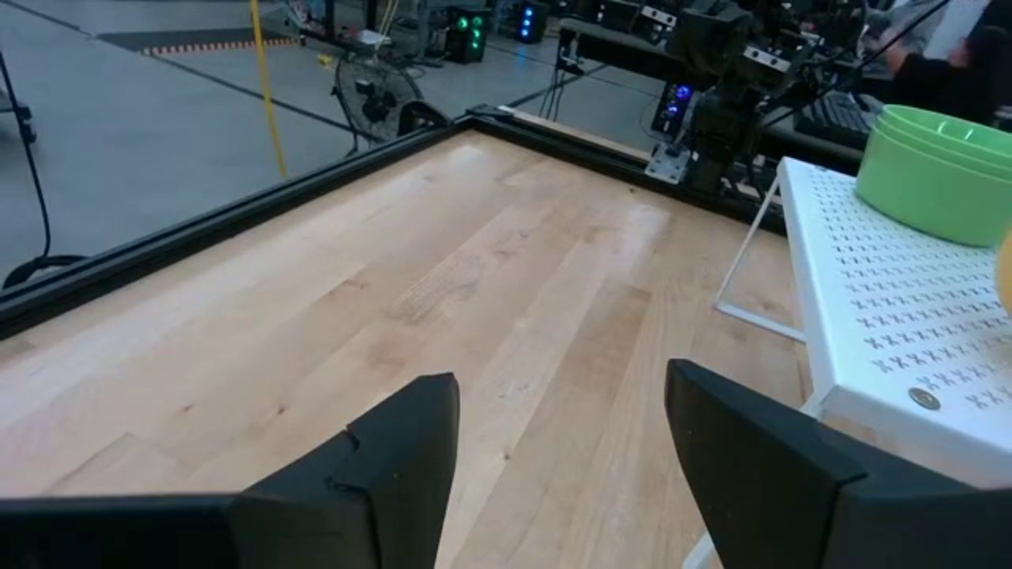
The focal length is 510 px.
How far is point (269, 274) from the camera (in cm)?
41.9
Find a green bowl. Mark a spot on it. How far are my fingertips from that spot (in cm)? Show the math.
Where the fingertips would meet: at (558, 380), depth ≈ 11.0 cm
Green bowl: at (943, 198), depth ≈ 33.5 cm
Ahead = object depth − fingertip depth = 33.5 − 11.0 = 22.5 cm
Right of the fingertips ≈ 27.6 cm
Down from the fingertips ≈ -8.0 cm
Straight-line distance = √(ahead² + right² + down²) = √(22.5² + 27.6² + (-8.0)²) = 36.5 cm
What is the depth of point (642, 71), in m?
1.077
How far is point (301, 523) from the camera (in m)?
0.045
